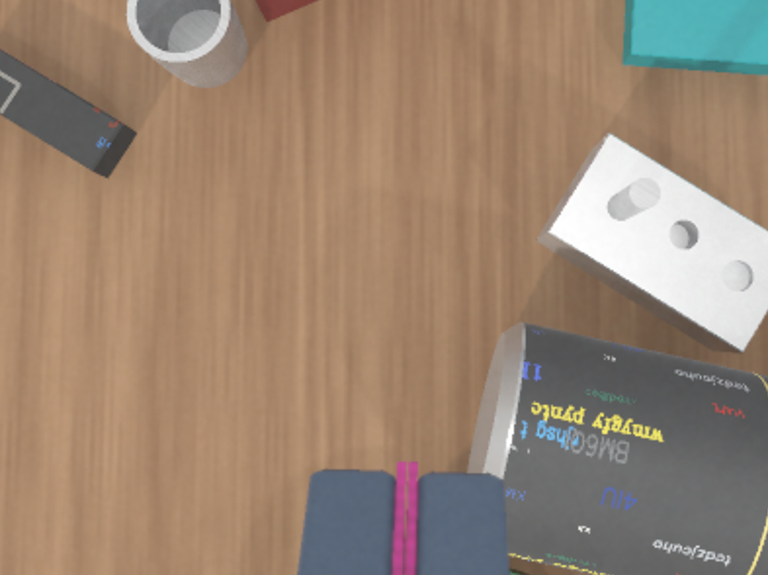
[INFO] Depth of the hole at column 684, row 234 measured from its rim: 0.01 meters
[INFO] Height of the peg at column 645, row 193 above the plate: 0.03 meters
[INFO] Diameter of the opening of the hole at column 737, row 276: 0.01 meters
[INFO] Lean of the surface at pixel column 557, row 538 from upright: 48 degrees
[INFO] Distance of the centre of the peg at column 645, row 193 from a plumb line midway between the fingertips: 0.09 meters
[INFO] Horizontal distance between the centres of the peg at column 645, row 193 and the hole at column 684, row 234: 0.02 meters
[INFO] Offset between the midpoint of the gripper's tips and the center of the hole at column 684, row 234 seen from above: 0.10 meters
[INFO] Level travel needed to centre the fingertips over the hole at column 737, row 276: 0.10 meters
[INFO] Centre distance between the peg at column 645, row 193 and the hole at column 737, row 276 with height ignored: 0.04 meters
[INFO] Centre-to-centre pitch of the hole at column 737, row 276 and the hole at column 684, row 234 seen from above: 0.02 meters
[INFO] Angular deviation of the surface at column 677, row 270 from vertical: 90 degrees
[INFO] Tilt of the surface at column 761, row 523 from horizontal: 9 degrees
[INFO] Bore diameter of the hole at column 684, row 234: 0.01 meters
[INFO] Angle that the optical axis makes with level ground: 87 degrees
